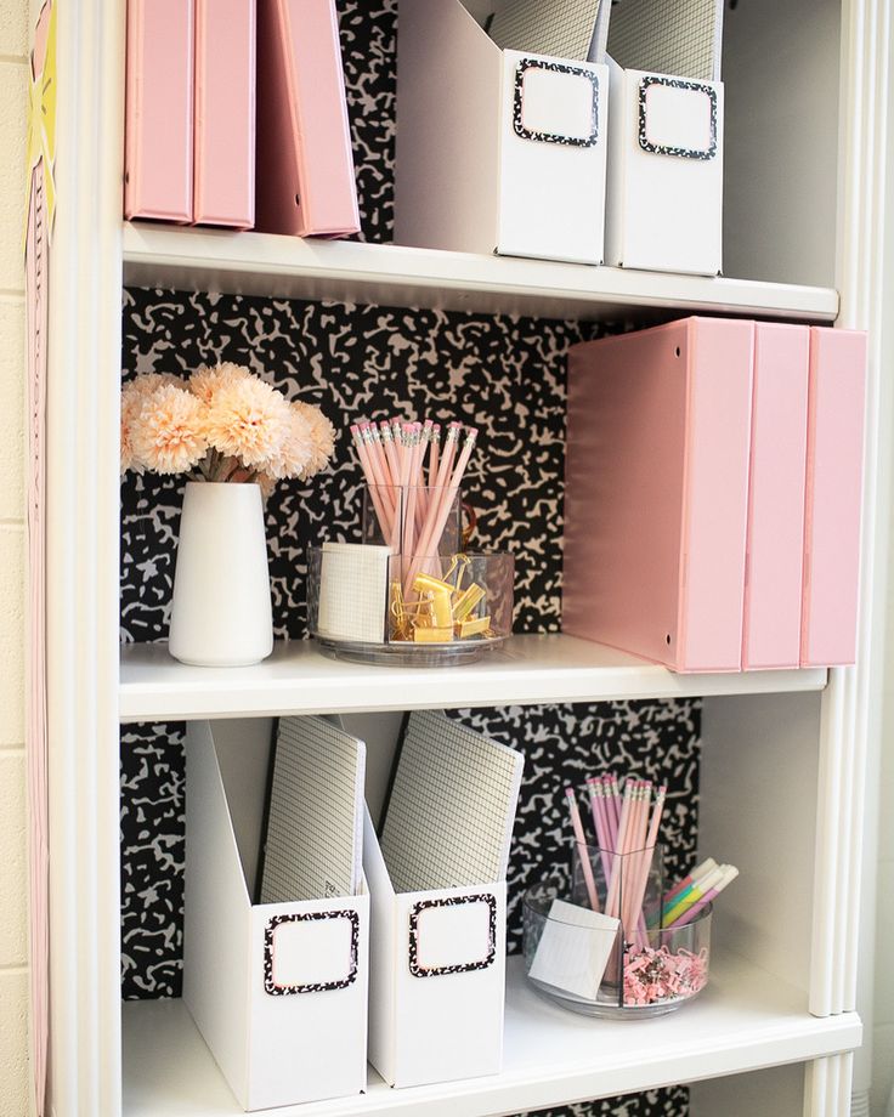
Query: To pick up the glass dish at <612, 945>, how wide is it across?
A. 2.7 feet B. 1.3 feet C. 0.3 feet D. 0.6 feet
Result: D. 0.6 feet
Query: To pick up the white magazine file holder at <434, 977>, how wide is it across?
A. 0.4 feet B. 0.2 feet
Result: A. 0.4 feet
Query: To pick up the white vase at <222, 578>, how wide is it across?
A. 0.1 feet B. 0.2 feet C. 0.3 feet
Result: C. 0.3 feet
